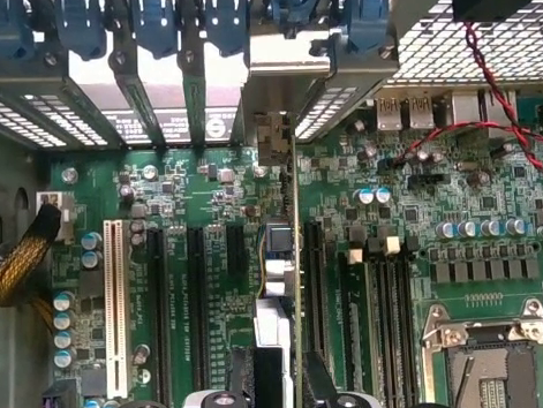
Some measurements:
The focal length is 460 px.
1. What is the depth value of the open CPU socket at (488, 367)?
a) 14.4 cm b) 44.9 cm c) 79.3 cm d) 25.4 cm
d) 25.4 cm
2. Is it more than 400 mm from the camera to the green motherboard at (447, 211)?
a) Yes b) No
b) No
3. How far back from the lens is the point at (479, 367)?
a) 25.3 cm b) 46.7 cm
a) 25.3 cm
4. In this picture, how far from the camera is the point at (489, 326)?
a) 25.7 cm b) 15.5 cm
a) 25.7 cm
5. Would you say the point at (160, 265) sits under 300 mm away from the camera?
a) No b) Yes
b) Yes
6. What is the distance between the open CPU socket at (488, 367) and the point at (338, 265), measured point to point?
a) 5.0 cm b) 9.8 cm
b) 9.8 cm
